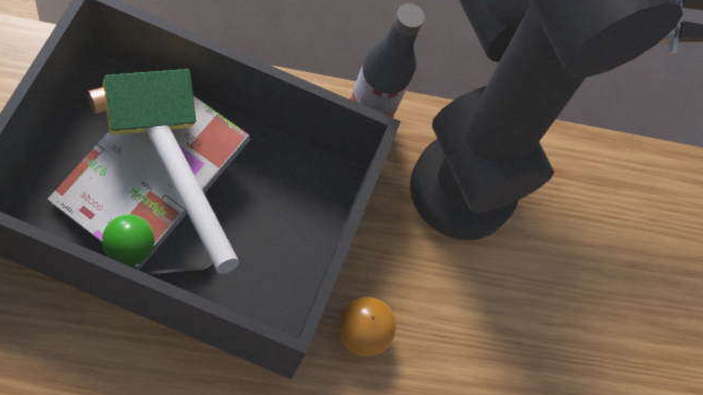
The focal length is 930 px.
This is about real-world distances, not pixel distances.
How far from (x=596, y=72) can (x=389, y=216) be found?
40.5cm

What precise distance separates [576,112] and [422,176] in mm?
849

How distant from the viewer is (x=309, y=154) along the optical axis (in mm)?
1172

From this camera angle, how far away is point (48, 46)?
3.393ft

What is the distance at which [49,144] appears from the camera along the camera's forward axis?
3.652 ft

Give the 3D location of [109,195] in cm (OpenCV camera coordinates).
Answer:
(-27.9, -0.2, 106.9)

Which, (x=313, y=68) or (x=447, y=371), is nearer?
(x=447, y=371)

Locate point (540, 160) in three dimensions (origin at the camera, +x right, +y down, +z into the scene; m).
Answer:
(0.210, -0.041, 1.037)

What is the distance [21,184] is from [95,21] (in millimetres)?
212

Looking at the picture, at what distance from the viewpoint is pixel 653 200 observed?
4.083ft

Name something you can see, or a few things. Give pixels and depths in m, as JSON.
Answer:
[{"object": "book", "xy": [143, 178], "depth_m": 1.074}, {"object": "sponge", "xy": [149, 100], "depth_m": 1.036}, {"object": "bottle", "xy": [390, 64], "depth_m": 1.058}, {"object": "ball", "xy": [127, 240], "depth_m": 0.990}]

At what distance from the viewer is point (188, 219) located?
1.104 m

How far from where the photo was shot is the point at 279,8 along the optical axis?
5.537 feet

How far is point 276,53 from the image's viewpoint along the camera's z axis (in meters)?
1.821

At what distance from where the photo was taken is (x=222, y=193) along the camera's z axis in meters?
1.129

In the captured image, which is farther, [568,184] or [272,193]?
[568,184]

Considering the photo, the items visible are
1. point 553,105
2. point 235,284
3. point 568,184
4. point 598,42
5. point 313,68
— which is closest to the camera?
point 598,42

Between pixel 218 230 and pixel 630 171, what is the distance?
59.4 cm
